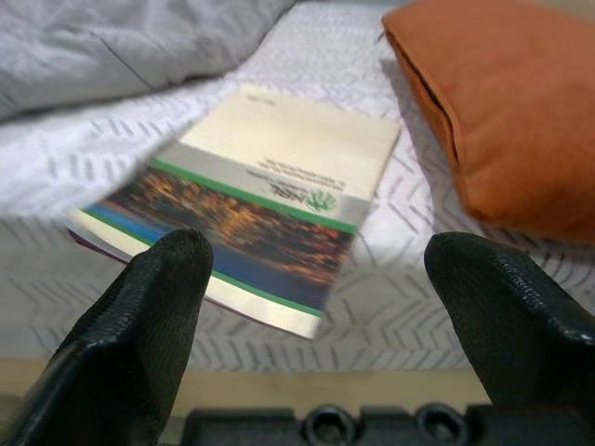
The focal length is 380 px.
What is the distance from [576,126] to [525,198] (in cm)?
5.3

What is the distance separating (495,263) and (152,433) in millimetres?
73

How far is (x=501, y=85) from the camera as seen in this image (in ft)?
0.890

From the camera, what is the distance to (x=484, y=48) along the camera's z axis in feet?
1.073

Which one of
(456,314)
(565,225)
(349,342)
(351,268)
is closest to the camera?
(456,314)

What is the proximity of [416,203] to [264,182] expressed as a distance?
0.133 meters

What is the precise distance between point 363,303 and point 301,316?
0.321 feet

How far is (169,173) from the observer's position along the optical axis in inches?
13.23

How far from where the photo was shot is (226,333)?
1.169 feet

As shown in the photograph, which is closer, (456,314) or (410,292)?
(456,314)

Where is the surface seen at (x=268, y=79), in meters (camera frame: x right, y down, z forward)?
(-0.042, -0.200, 0.536)

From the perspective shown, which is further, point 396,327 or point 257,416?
point 396,327

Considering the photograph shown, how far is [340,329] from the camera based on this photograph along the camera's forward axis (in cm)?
34.5

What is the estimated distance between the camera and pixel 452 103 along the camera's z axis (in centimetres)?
29.8

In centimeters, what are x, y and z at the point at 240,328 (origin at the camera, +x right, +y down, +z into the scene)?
(-5.4, 10.2, 35.2)

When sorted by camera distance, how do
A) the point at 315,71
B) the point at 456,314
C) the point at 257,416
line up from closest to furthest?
the point at 257,416 → the point at 456,314 → the point at 315,71

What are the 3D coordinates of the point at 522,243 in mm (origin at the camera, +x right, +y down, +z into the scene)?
(177, 19, 295)

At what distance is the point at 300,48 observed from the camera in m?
0.674

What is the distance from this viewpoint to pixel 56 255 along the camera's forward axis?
0.321m

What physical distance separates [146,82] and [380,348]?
39.8 centimetres

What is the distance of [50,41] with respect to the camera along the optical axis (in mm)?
392

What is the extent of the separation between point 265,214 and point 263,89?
0.786ft

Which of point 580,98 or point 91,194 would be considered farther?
point 91,194
